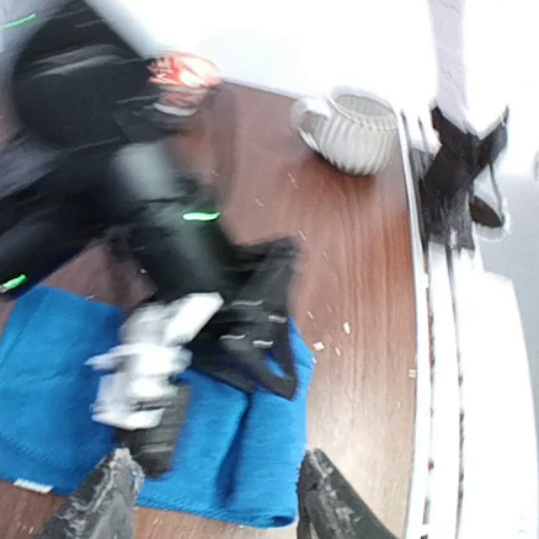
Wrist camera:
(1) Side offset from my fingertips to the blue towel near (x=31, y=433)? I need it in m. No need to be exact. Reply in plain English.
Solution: Taken left-right from the claw, the blue towel near (x=31, y=433) is located 0.12 m left.
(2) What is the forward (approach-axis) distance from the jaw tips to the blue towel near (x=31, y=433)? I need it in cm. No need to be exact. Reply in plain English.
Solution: Looking down the gripper's axis, the fingertips are behind the blue towel near (x=31, y=433) by 11 cm.
